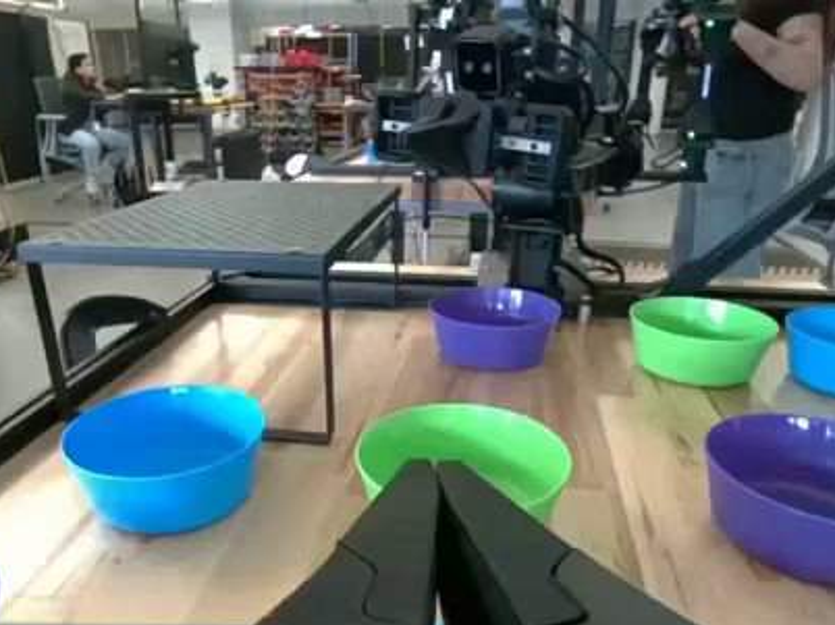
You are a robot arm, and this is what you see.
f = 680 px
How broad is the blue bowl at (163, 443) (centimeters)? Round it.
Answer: 11
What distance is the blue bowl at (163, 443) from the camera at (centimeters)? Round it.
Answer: 45
